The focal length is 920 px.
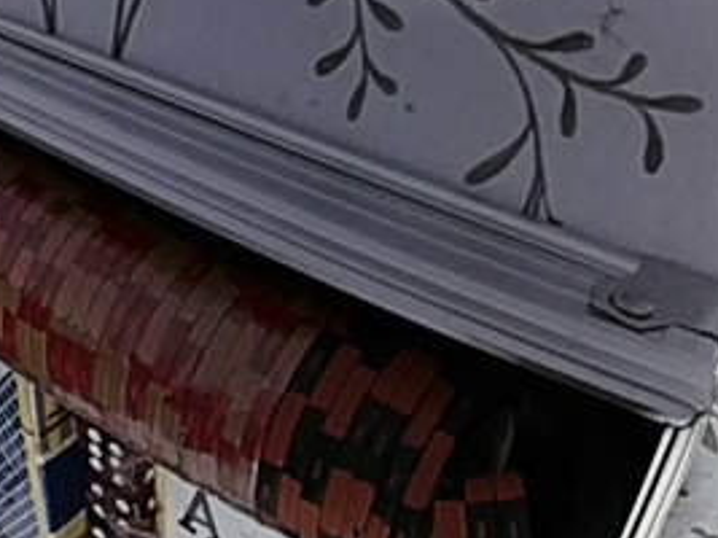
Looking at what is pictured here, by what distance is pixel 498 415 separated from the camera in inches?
4.60

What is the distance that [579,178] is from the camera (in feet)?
0.427

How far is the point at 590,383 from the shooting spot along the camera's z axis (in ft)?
0.345

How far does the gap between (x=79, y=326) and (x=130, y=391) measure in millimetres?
13

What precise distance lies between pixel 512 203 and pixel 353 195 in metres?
0.024

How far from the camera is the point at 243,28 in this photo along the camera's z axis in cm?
14.8

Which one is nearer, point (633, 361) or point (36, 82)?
point (633, 361)

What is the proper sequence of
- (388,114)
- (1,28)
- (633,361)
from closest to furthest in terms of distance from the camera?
(633,361) < (388,114) < (1,28)

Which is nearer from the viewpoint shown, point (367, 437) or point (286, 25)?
point (367, 437)

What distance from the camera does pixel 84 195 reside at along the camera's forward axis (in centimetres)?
14.5

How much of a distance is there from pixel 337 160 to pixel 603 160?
42 millimetres

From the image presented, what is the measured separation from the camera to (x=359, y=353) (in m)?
0.123

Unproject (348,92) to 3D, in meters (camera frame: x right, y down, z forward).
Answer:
(-0.002, -0.028, 0.144)

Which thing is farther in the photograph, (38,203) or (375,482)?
(38,203)

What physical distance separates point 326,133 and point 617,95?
0.049 meters

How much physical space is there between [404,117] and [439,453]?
5.3 cm

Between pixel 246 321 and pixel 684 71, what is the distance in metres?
0.069

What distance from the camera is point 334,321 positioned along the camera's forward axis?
0.128 m

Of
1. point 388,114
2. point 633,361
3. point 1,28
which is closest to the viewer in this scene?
point 633,361

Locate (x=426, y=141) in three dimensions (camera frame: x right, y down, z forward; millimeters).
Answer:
(10, -20, 140)

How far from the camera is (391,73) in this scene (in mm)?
138

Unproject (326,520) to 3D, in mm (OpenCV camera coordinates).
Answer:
(-5, 34, 120)

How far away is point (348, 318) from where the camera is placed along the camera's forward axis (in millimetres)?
128
